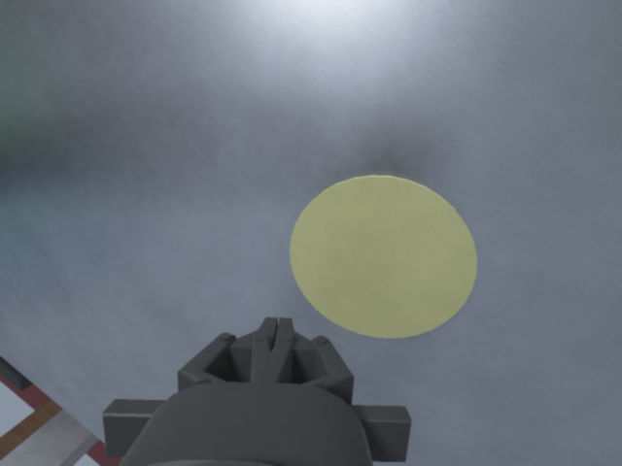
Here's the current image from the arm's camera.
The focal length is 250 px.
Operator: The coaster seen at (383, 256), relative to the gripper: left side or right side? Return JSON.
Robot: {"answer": "right"}
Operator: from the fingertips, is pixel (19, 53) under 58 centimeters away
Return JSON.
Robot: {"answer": true}
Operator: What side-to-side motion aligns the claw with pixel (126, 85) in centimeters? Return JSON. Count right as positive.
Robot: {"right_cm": -9}
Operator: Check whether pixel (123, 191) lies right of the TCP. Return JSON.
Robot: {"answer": false}
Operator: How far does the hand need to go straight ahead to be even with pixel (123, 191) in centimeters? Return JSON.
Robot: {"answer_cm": 7}
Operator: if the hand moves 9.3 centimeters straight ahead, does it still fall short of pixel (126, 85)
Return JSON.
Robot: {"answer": false}
